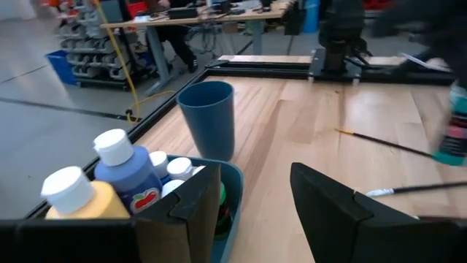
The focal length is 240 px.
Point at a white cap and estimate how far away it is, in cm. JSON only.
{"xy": [67, 192], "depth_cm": 16.0}
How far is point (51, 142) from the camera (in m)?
2.126
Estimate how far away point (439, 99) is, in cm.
48.3
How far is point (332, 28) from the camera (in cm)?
53.1
